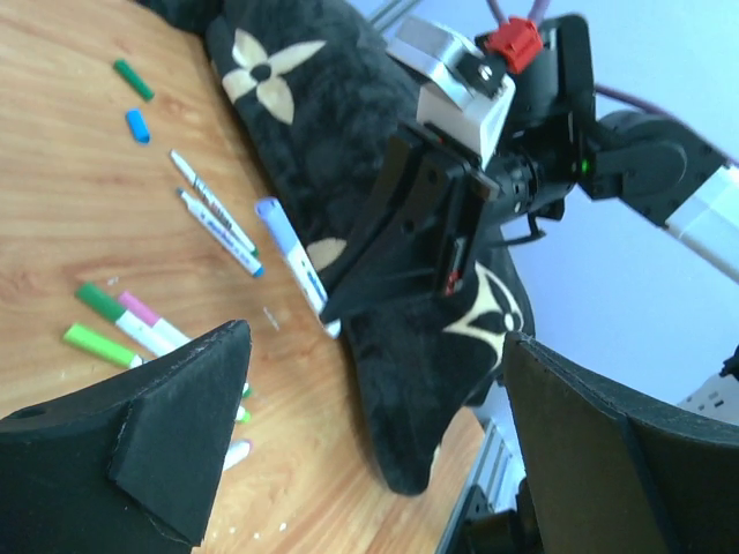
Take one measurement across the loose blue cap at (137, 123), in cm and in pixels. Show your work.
Real span ≈ 3.5 cm
Endpoints: (131, 108), (145, 144)
Apparent span = √((145 - 131)² + (144 - 108)²) = 39 px
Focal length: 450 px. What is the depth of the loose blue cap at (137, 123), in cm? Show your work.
Depth = focal length × real span / apparent span = 450 × 3.5 / 39 = 40.4 cm
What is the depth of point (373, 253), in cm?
27.7
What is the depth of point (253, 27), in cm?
55.6
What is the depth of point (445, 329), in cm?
45.9
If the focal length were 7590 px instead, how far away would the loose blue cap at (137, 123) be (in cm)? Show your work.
Depth = focal length × real span / apparent span = 7590 × 3.5 / 39 = 681.2 cm
